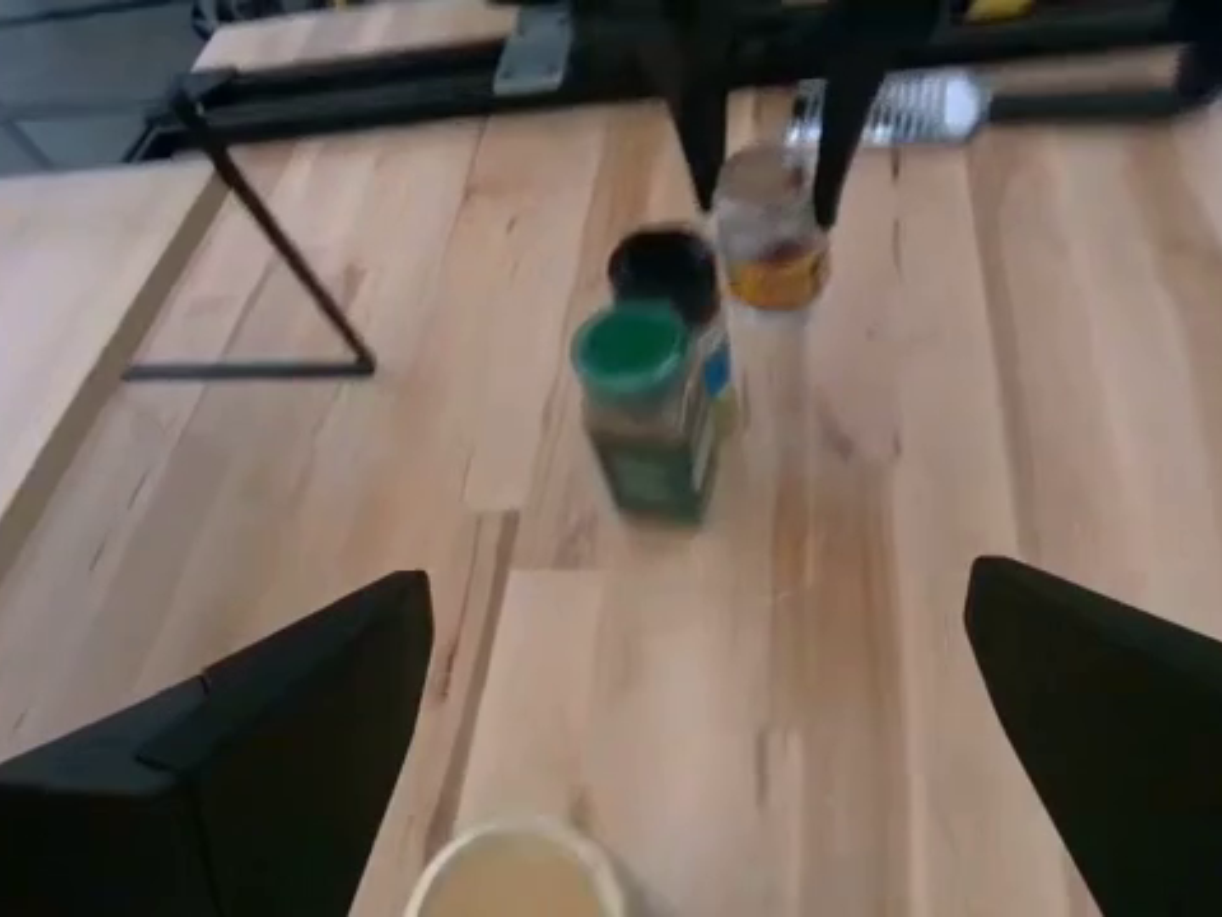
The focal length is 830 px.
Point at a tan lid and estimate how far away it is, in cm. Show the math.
Location: (525, 872)
Edges: (426, 866), (614, 866)
Apparent size = 614 - 426 = 188 px
Real size ≈ 5.0 cm
Depth = focal length * real size / apparent size = 830 * 5.0 / 188 = 22.1 cm
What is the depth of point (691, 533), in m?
0.377
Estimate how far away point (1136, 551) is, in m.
0.332
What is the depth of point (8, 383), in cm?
29.8
